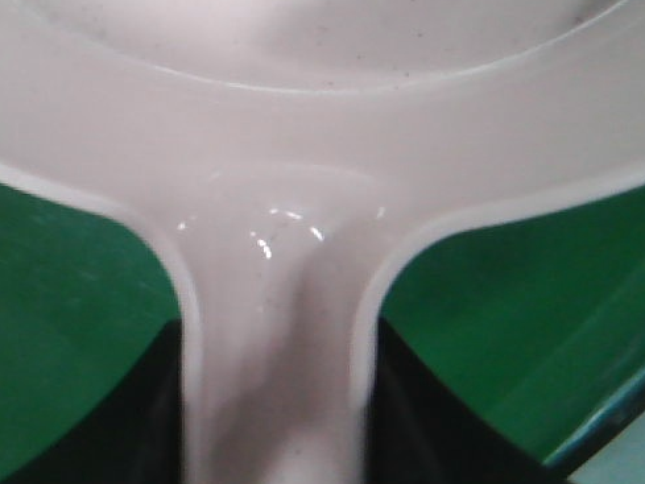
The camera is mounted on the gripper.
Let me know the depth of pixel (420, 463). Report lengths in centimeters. Approx. 8 cm
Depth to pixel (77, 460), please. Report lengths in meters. Approx. 0.07 m
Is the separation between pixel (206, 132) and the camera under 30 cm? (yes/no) Yes
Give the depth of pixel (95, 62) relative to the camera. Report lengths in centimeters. Approx. 13 cm
